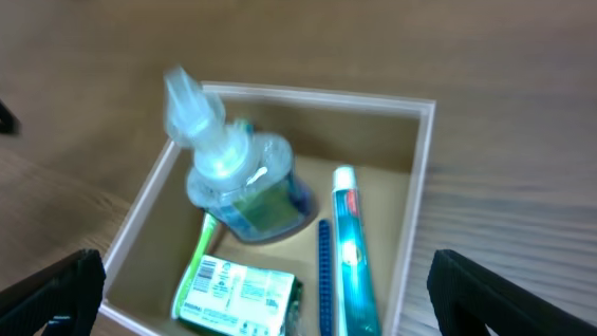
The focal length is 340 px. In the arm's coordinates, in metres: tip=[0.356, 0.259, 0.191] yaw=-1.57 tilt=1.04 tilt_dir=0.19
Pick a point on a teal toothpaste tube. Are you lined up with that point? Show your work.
Teal toothpaste tube: pixel (356, 303)
Where the gripper would land if lowered vertically: (344, 333)
Offset right in the picture ≈ 0.013 m
Offset up in the picture ≈ 0.018 m
Picture right, in the arm's axes = (cos(yaw), sin(yaw)) = (cos(-1.57), sin(-1.57)) = (0.001, -1.000)
Picture up, in the arm's axes = (-sin(yaw), cos(yaw)) = (1.000, 0.001)
Move = offset right * picture right + offset up * picture up = 0.013 * (0.001, -1.000) + 0.018 * (1.000, 0.001) = (0.018, -0.013) m
Target = tip + move = (0.356, 0.259) + (0.018, -0.013) = (0.374, 0.246) m
Distance to move = sqrt(0.018^2 + (-0.013)^2) = 0.022 m
Lined up (within 0.02 m)? 0.022 >= 0.02, so no
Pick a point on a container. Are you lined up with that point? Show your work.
Container: pixel (364, 130)
Where the gripper would land if lowered vertically: (344, 333)
Offset right in the picture ≈ 0.039 m
Offset up in the picture ≈ 0.134 m
Picture right, in the arm's axes = (cos(yaw), sin(yaw)) = (cos(-1.57), sin(-1.57)) = (0.001, -1.000)
Picture up, in the arm's axes = (-sin(yaw), cos(yaw)) = (1.000, 0.001)
Move = offset right * picture right + offset up * picture up = 0.039 * (0.001, -1.000) + 0.134 * (1.000, 0.001) = (0.134, -0.039) m
Target = tip + move = (0.356, 0.259) + (0.134, -0.039) = (0.490, 0.220) m
Distance to move = sqrt(0.134^2 + (-0.039)^2) = 0.140 m
Lined up (within 0.02 m)? 0.140 >= 0.02, so no
